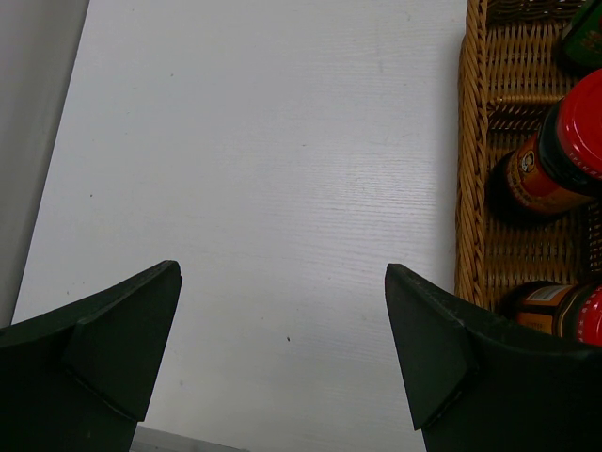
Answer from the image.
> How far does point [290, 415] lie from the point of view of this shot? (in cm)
~33.2 cm
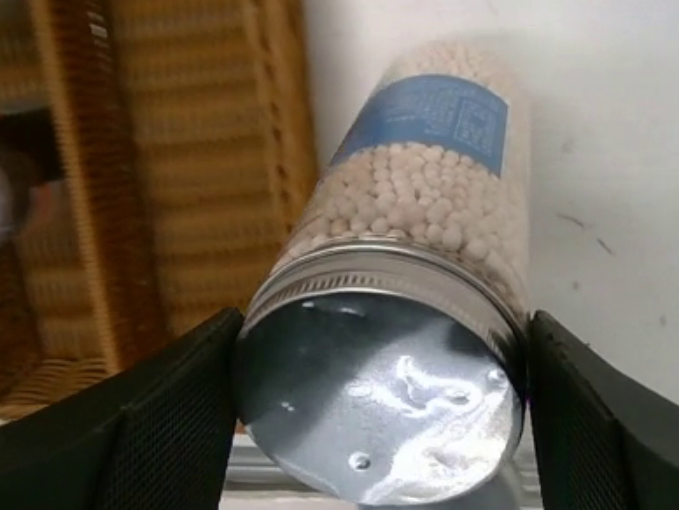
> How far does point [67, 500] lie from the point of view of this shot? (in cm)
~7.6 cm
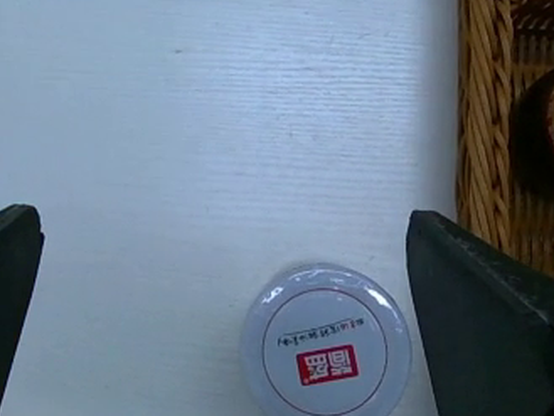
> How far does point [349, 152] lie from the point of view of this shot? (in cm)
~33.9 cm
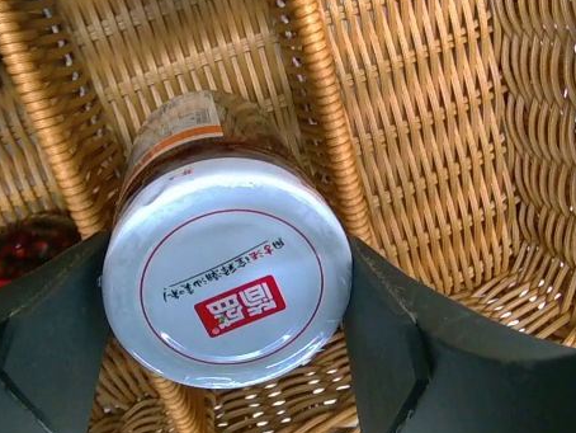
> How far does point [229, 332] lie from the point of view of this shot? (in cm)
~11.7 cm
